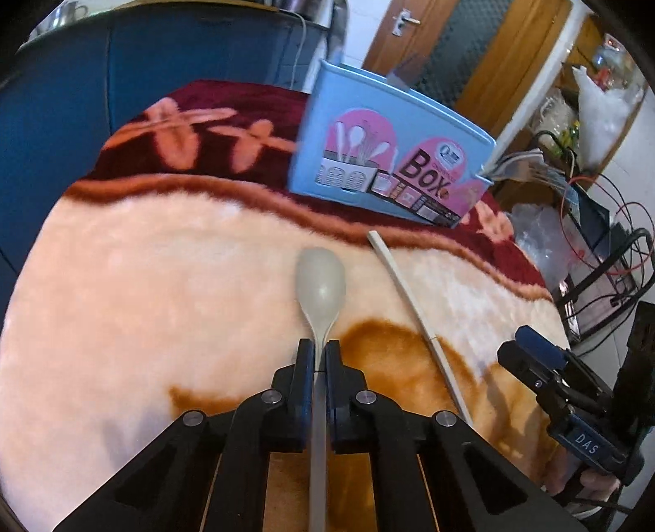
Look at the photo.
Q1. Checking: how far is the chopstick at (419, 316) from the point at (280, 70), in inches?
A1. 50.6

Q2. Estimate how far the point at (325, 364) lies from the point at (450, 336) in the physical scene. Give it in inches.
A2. 4.0

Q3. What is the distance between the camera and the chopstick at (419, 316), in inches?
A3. 6.2

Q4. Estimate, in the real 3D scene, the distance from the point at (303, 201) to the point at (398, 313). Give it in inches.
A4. 4.3

